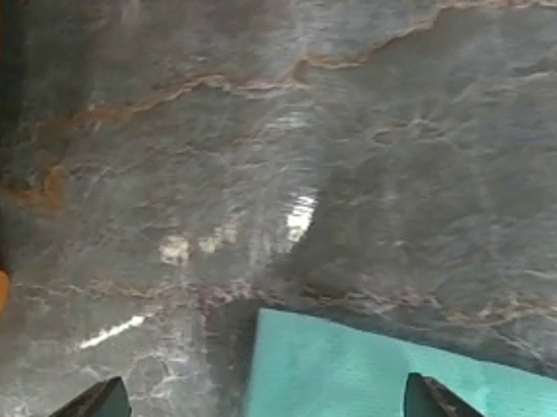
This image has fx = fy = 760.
The estimated depth of point (159, 286) from the camera is 17.6 cm.
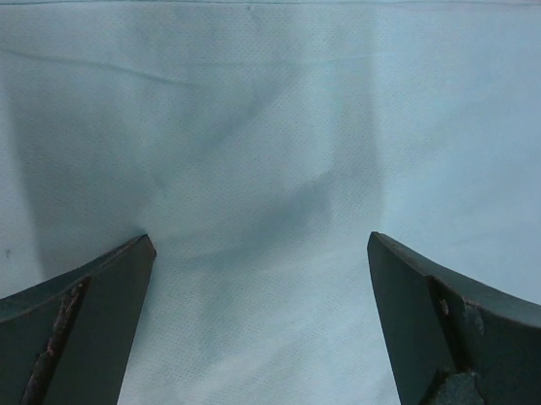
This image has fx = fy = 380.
The estimated depth of point (464, 124) from the camera is 20.0 cm.
